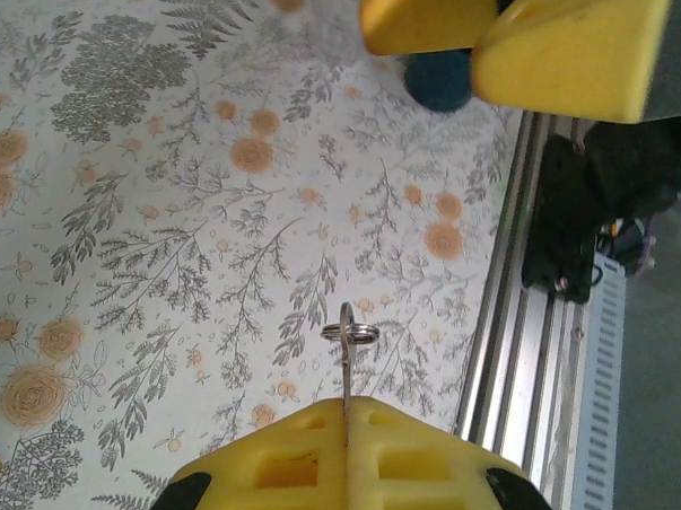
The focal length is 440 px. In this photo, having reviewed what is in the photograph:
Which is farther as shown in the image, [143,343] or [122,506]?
[143,343]

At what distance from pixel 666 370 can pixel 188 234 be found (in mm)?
483

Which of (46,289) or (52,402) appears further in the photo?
(46,289)

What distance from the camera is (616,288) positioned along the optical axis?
0.461 metres

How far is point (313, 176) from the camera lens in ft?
1.395

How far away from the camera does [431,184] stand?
454 millimetres

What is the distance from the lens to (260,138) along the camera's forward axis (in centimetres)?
42.7

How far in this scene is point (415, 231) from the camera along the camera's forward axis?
0.428m

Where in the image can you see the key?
[346,381]

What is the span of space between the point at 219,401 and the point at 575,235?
0.378 m

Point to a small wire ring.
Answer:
(357,333)

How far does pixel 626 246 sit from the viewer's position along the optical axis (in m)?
0.480

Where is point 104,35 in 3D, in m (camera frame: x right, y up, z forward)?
(-0.231, 0.215, 0.430)

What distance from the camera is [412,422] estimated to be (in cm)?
7.8

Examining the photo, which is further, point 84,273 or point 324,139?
point 324,139

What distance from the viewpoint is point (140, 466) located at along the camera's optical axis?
0.305 metres

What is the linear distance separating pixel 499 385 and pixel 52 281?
0.381m

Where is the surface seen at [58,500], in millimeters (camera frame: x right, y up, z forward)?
(-188, -163, 287)

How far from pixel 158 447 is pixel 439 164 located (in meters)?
0.367
